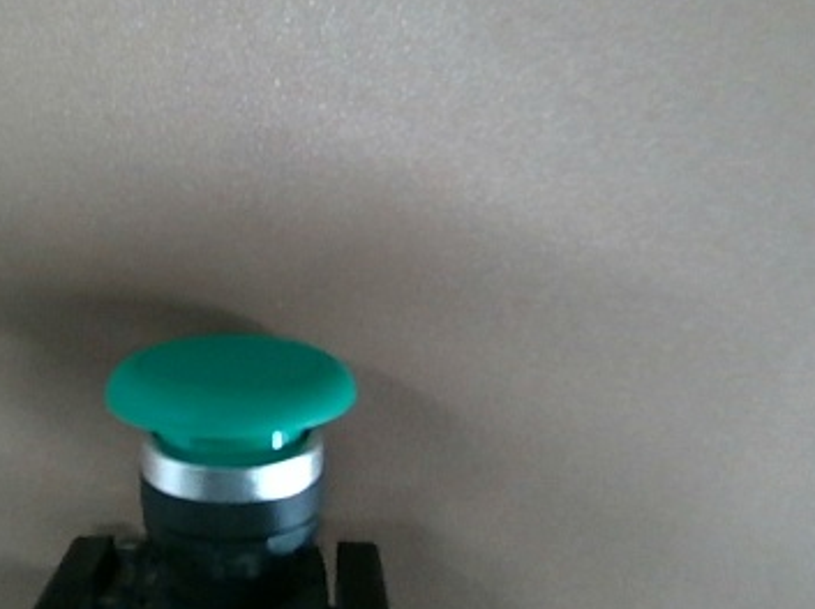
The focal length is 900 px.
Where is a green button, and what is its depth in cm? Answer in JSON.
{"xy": [222, 400], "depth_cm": 13.2}
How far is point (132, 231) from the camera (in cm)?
15.8
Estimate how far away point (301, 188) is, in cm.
15.7
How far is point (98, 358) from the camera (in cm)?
16.0
